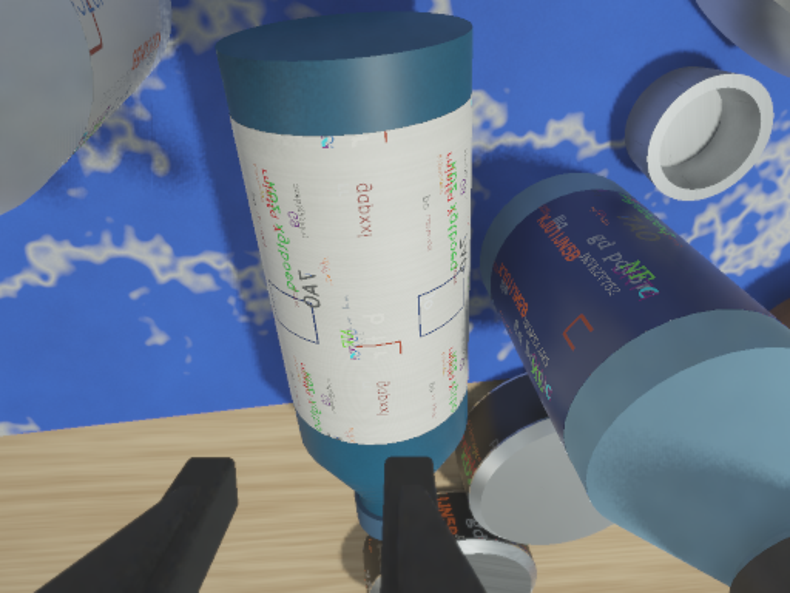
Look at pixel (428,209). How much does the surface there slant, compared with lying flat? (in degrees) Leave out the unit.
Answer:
29
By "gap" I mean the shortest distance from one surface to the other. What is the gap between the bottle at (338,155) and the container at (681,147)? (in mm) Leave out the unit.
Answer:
60
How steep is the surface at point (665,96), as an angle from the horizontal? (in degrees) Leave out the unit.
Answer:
85
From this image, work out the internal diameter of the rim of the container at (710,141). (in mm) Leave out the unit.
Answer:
32
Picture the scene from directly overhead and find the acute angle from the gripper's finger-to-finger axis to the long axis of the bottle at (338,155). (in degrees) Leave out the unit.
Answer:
87
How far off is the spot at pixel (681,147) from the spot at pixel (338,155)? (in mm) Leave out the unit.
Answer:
135
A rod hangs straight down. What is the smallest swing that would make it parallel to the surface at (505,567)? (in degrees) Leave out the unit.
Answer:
90
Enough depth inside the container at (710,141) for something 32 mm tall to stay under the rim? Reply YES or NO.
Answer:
NO
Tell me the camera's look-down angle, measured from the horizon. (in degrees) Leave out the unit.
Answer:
56
